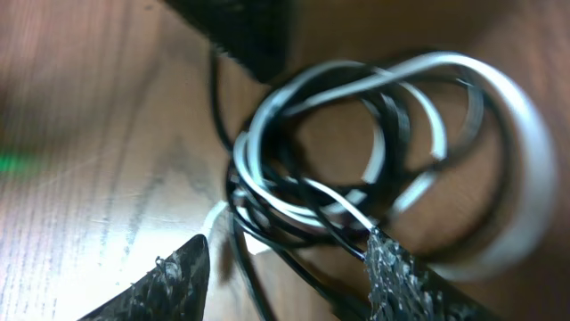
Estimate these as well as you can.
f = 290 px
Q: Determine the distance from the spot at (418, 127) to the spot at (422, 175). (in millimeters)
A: Estimated: 27mm.
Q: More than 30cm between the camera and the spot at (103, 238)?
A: no
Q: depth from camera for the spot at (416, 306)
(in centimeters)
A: Its depth is about 6.4cm.
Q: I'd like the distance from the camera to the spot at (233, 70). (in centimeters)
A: Roughly 18.9cm.
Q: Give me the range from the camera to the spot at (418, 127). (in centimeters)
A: Estimated at 16.1cm.
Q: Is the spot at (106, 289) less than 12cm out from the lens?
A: no
